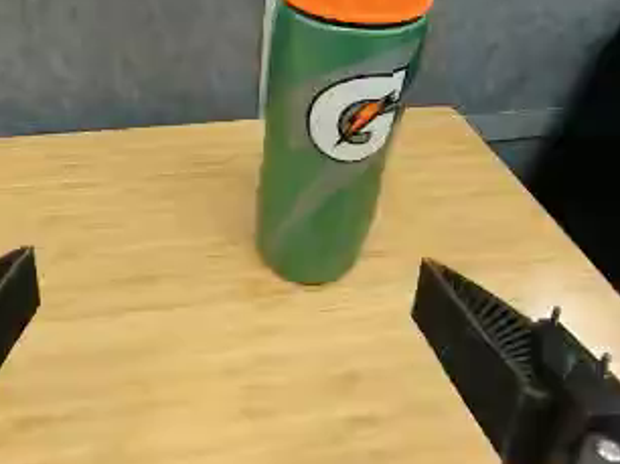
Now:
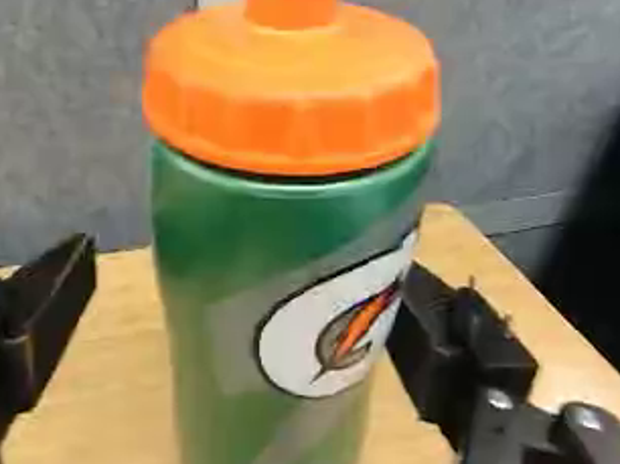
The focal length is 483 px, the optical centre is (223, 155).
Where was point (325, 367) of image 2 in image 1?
[342, 138]
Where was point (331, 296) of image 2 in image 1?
[349, 91]
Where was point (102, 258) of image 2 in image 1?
[186, 126]
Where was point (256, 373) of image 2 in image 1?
[306, 135]
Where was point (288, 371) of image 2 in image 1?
[322, 136]
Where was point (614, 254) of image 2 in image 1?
[585, 158]
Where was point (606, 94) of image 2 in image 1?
[592, 24]
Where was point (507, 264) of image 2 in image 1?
[487, 148]
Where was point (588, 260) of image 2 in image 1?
[565, 165]
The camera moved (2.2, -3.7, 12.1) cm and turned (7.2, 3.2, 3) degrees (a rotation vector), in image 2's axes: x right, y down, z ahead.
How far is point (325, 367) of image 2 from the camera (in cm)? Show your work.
Same point in image 1: (342, 138)
Lens distortion: small
Without the rotation = (342, 138) rotated by (-7.2, -3.2, -3) degrees = (315, 193)
Disparity in y = 193 − 367 = -174 px
Pixels from centre = 193 − 155 = 38 px
Depth = (focal length × move down − pixels from centre × move ahead) / disparity = (483 × (-3.7) − 38 × 12.1) / (-174) = (-1787.1 − 459.8) / (-174) = -2246.9 / (-174) = 12.9 cm
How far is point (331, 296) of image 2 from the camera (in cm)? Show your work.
Same point in image 1: (349, 91)
Lens distortion: small
Without the rotation = (349, 91) rotated by (-7.2, -3.2, -3) degrees = (318, 147)
Disparity in y = 147 − 296 = -149 px
Pixels from centre = 147 − 155 = -8 px
Depth = (focal length × move down − pixels from centre × move ahead) / disparity = (483 × (-3.7) − (-8) × 12.1) / (-149) = (-1787.1 − (-96.8)) / (-149) = -1690.3 / (-149) = 11.3 cm
